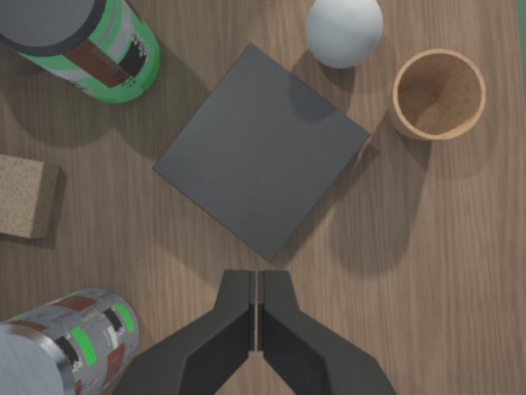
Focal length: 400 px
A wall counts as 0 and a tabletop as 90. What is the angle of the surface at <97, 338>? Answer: 0 deg.
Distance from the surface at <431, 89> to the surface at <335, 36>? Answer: 4 inches.
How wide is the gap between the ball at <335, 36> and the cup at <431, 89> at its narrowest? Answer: 1 inch.
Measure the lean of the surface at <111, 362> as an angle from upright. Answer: 0 deg.
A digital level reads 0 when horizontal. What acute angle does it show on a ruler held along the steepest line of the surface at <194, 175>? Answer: 0 deg.
